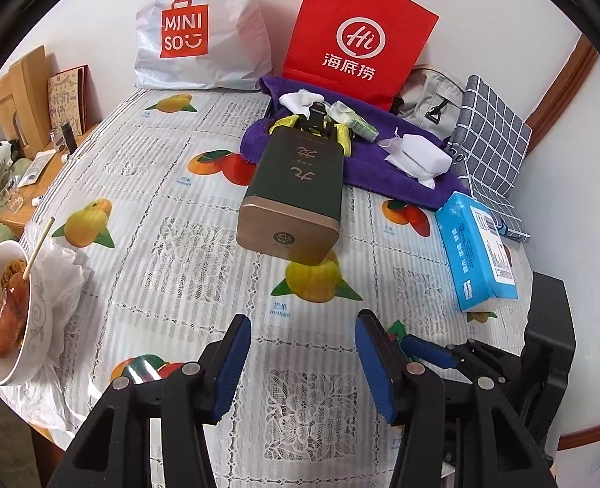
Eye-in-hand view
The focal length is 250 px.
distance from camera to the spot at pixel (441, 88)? 377 millimeters
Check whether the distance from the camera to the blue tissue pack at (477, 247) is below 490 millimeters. Yes
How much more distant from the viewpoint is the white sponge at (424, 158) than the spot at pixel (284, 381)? 166 millimeters
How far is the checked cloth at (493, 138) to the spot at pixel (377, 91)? 272 millimeters
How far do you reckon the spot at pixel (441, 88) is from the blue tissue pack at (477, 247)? 357 millimeters
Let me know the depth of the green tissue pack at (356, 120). 323 millimeters
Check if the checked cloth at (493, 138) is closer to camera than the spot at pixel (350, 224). No
